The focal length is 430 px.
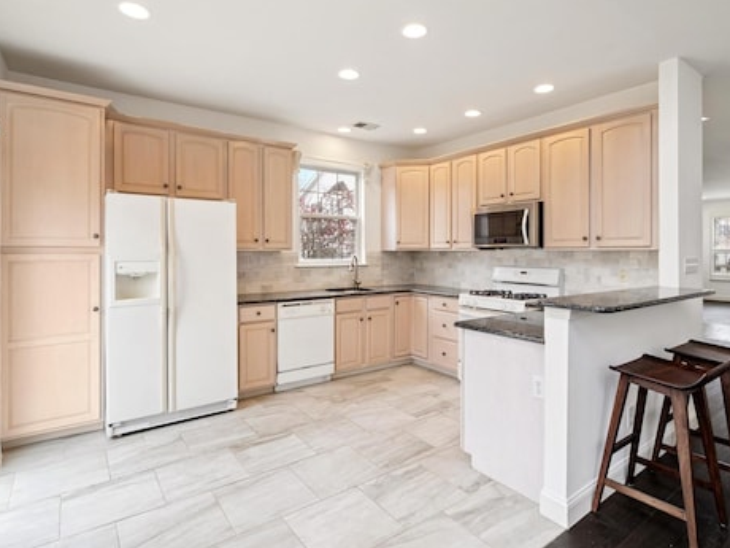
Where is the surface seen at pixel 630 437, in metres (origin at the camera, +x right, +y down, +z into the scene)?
(1.42, 0.87, 2.28)

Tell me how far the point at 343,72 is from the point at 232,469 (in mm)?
2820

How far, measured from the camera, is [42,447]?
9.83 feet

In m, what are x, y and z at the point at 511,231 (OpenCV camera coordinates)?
(1.42, -0.42, 4.03)

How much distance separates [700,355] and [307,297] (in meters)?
3.05

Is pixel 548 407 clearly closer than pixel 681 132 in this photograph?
Yes

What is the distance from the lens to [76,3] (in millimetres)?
2299

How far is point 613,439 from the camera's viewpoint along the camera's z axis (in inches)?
82.5

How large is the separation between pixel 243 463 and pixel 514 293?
301cm

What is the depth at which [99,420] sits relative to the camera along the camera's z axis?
3194 mm

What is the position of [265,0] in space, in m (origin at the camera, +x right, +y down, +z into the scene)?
(-0.53, -1.48, 2.24)

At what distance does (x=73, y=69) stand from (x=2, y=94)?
572mm

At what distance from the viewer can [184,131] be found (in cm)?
367

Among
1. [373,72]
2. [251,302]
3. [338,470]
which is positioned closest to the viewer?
[338,470]

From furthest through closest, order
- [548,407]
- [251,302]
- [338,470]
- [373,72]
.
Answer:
[251,302]
[373,72]
[338,470]
[548,407]

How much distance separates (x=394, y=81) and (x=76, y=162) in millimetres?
2391

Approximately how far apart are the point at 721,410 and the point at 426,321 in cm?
265

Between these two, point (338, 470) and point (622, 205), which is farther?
point (622, 205)

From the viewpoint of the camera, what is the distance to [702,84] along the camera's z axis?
3208 millimetres

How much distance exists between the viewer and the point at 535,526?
209 cm

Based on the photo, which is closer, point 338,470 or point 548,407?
point 548,407

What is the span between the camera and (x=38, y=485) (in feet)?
8.30

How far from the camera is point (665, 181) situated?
9.44ft
